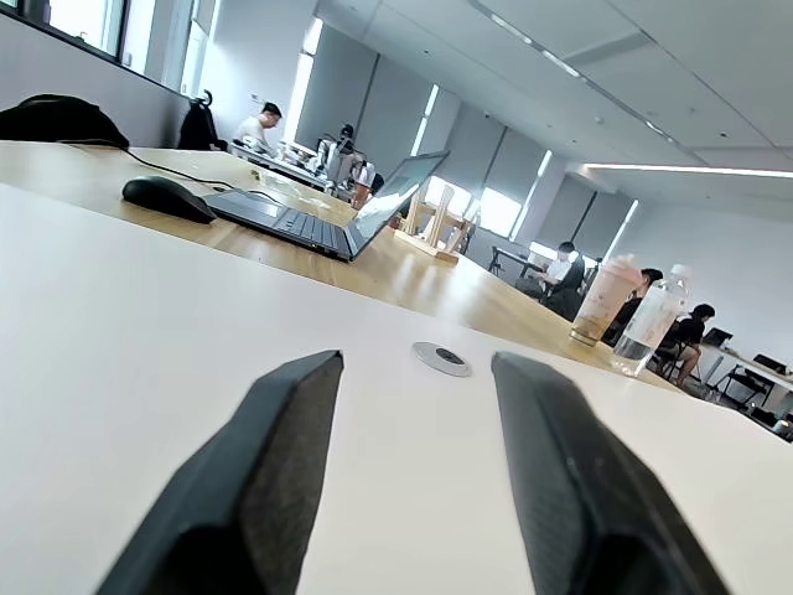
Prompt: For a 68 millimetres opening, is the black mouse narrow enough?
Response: yes

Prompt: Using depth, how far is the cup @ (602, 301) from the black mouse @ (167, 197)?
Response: Looks like 728 millimetres.

